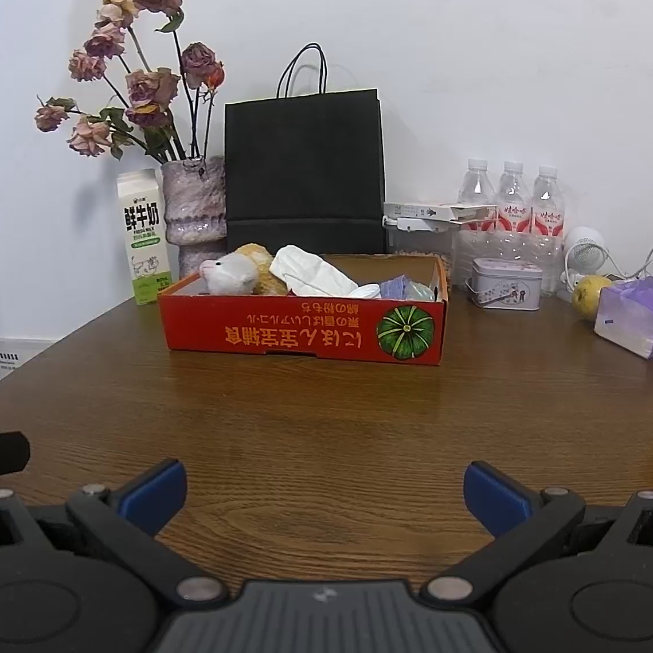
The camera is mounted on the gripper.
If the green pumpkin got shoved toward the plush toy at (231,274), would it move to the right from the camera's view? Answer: No.
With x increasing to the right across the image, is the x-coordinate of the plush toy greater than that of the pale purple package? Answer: No.
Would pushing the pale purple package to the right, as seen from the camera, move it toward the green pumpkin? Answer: No.
